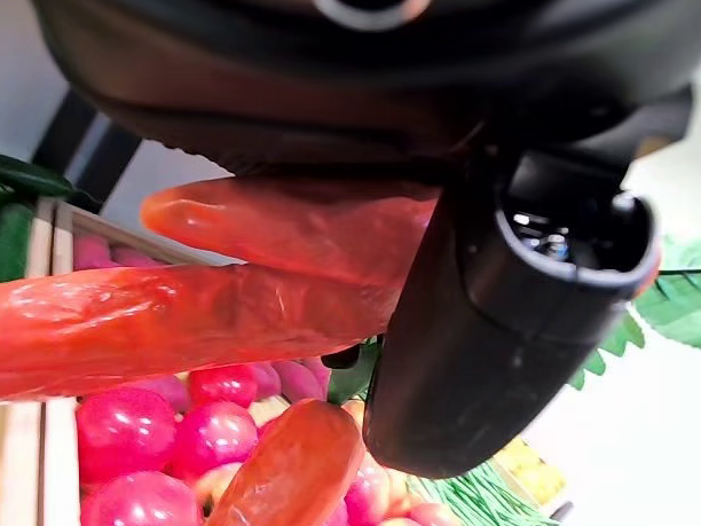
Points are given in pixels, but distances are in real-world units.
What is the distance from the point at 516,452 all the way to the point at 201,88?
915 millimetres

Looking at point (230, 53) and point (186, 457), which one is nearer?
point (230, 53)

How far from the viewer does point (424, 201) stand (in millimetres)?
78

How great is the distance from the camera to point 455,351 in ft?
0.200

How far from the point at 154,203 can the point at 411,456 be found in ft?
0.266

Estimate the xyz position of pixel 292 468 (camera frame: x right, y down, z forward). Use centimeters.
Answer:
(-1.6, 5.8, 9.7)

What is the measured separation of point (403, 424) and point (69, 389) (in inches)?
3.09

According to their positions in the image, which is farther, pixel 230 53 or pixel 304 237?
pixel 304 237

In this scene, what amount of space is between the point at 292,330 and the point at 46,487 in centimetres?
20.5

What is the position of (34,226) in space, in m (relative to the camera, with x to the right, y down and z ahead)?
(-0.355, -0.040, 0.419)

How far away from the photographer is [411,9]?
1.77 inches

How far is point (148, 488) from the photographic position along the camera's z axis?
211mm

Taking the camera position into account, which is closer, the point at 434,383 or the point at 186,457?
the point at 434,383

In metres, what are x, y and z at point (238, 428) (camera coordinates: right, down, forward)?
(-0.094, 0.140, 0.295)

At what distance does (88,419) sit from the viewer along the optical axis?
240 millimetres

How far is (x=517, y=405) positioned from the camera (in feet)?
0.205

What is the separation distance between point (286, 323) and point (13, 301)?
5.7cm

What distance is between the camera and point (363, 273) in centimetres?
8.3

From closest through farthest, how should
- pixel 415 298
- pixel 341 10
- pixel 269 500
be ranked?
pixel 341 10, pixel 415 298, pixel 269 500

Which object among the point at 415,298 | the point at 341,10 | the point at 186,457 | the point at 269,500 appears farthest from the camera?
the point at 186,457

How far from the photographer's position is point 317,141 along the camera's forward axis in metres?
0.064

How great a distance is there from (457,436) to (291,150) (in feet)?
0.215

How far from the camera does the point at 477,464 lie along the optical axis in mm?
71
